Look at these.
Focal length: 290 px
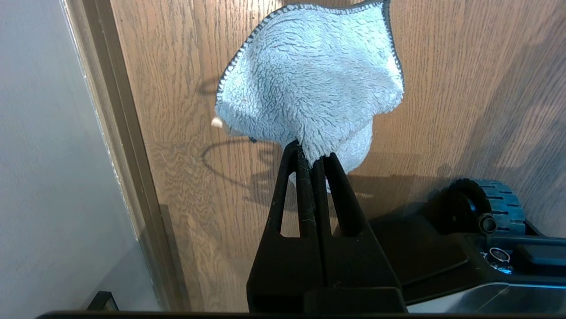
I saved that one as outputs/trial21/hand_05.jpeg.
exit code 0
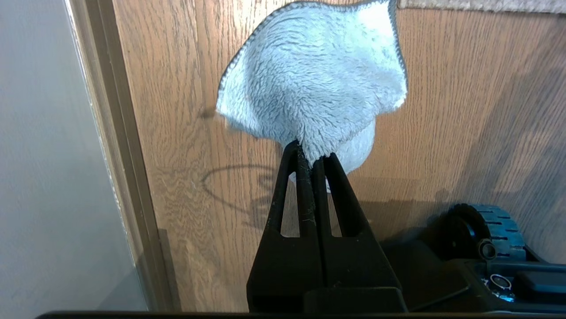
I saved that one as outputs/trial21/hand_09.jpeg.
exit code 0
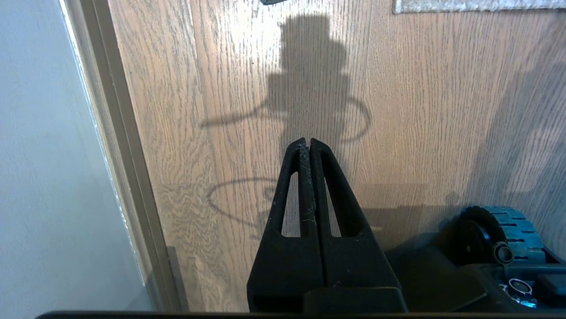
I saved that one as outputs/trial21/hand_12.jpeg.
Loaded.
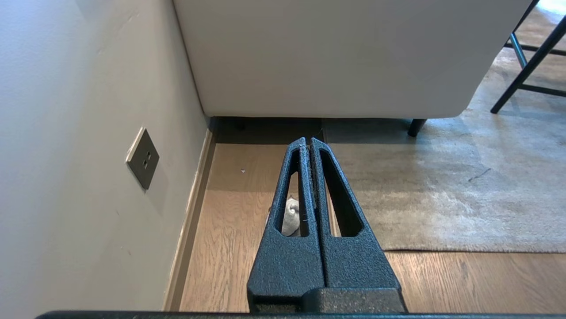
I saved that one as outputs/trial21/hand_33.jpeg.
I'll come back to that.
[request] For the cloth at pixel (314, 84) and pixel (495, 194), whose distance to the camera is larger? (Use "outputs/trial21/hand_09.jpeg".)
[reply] pixel (495, 194)
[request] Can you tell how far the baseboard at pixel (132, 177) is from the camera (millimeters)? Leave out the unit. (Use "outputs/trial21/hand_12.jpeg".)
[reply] 465
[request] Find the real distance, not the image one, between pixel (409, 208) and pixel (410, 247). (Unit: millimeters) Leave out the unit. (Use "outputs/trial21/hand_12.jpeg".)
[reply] 92
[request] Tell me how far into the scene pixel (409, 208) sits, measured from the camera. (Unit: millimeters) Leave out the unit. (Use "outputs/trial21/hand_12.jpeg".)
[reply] 535
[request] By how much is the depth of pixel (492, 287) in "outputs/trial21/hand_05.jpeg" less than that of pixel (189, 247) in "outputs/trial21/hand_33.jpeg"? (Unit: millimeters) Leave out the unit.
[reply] 442
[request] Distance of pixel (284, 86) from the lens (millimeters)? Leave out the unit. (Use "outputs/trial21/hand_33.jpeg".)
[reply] 844
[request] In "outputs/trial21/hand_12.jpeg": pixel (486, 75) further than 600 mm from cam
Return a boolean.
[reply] False
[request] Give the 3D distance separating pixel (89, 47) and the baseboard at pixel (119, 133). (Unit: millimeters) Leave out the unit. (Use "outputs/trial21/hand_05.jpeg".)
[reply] 125
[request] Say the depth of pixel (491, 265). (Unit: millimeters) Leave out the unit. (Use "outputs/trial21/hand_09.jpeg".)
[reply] 379
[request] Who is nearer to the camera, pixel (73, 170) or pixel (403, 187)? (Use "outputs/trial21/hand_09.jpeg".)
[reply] pixel (73, 170)
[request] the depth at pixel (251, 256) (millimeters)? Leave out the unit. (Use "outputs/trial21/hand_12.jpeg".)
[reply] 591
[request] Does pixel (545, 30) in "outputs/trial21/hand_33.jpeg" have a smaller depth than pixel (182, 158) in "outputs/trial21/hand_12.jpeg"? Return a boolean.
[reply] False
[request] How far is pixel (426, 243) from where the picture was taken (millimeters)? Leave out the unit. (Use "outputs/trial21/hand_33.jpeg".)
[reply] 809
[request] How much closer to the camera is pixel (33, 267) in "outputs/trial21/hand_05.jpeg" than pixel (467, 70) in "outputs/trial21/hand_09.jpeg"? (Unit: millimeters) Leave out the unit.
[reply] 114
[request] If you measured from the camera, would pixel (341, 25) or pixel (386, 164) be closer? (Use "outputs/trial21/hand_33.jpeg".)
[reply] pixel (341, 25)
